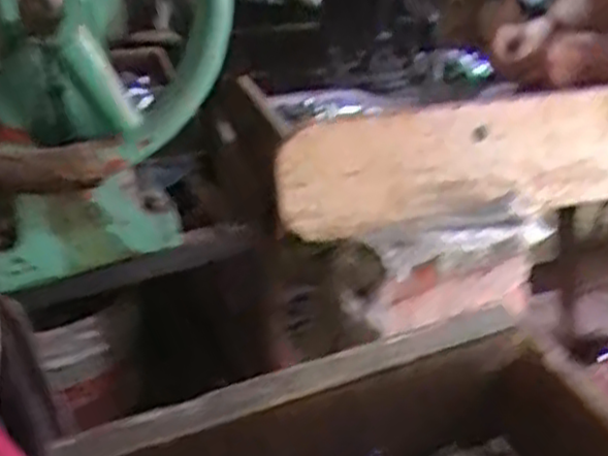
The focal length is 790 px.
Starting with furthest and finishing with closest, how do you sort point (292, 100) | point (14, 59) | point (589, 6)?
point (589, 6), point (292, 100), point (14, 59)

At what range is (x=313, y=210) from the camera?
0.947m

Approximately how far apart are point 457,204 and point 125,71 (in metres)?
0.700

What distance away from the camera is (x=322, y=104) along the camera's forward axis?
122.5cm

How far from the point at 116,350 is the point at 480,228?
0.513 m

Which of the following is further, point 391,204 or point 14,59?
point 391,204

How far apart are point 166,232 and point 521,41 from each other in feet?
2.283

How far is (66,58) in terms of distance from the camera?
31.87 inches

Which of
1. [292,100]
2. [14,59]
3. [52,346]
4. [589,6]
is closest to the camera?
[14,59]

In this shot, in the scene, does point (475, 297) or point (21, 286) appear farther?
point (475, 297)

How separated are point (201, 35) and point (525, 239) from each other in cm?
48.9

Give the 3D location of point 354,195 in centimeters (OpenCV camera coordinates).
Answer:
(6.1, -3.9, 94.8)

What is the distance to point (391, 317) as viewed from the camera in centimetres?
95.7

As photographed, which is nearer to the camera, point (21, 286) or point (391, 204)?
point (21, 286)

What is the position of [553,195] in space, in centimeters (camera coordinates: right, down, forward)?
(32.8, -4.3, 102.3)

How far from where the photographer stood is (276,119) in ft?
3.852

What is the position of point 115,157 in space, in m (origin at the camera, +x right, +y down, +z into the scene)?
(-0.196, -0.073, 0.826)

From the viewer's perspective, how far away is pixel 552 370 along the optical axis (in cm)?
49.7

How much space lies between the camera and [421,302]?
3.155 ft

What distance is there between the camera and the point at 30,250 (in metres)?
0.827

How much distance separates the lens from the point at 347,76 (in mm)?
1528

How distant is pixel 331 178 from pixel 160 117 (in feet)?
0.729

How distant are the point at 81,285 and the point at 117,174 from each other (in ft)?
0.457
